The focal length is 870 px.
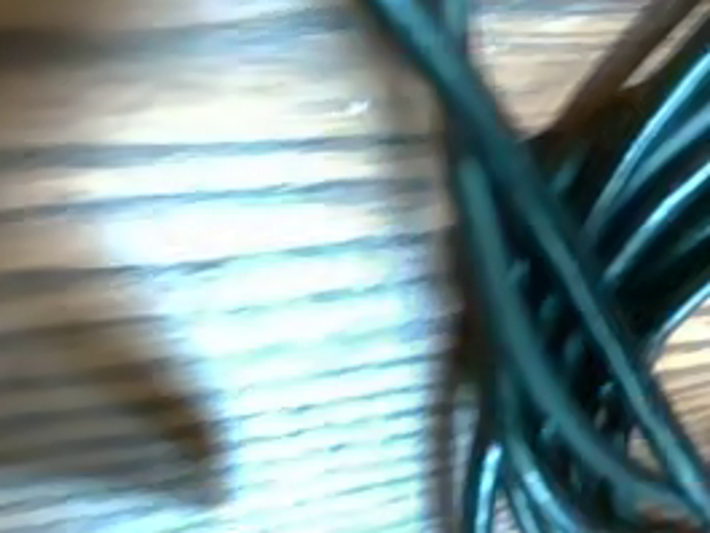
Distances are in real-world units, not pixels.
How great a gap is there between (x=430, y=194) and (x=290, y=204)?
0.01 meters

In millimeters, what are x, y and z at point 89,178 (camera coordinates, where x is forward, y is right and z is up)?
(81, -23, 8)

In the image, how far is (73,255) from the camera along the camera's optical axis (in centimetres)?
8.5

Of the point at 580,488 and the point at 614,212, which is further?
the point at 580,488

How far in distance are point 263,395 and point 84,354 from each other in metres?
0.02

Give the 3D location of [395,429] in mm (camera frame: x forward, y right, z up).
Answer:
(107, 5, -20)

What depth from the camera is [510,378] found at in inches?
3.93

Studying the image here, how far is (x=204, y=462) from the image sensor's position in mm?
102

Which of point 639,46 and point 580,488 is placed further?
point 580,488

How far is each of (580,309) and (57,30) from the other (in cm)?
5.7

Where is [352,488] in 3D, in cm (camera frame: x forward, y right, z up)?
(11.0, 0.0, -2.8)

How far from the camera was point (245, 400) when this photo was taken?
0.10 meters

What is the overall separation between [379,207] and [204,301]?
0.02 m

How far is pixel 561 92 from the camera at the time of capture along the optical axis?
8.8 cm

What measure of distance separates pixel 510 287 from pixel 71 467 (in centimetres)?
5.0

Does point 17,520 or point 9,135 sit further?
point 17,520

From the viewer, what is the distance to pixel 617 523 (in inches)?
4.59

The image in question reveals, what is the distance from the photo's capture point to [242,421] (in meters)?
0.10

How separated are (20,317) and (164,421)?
0.02m

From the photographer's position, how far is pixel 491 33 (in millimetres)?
83

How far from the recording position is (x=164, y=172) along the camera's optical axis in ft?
0.27
